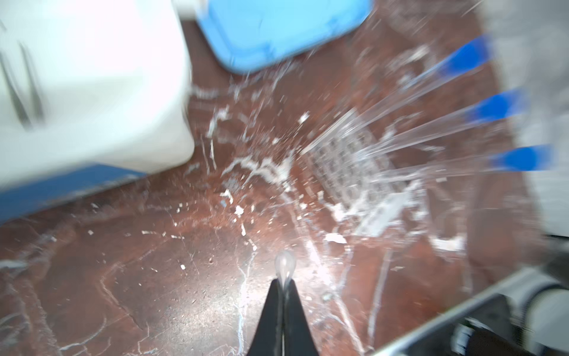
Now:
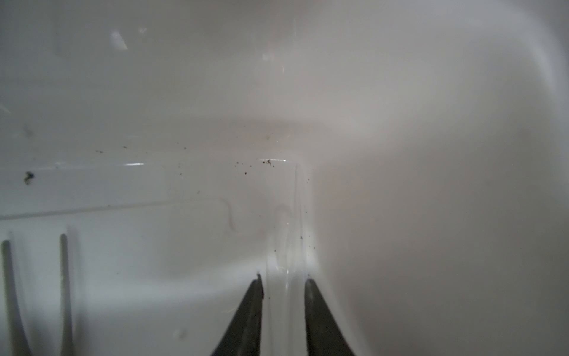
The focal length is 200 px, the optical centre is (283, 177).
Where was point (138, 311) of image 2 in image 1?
[67, 83]
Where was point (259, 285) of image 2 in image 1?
on the gripper
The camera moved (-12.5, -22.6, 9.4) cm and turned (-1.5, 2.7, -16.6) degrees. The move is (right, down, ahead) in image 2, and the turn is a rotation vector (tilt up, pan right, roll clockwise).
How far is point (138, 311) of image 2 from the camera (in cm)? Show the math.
Match in image 1: (67, 83)
Lens distortion: small, but non-square pixels can throw off triangulation
Estimated depth ≈ 10.4 cm
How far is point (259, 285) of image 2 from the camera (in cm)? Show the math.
Match in image 1: it moves with the camera, so can't triangulate
Estimated depth ≈ 8.9 cm
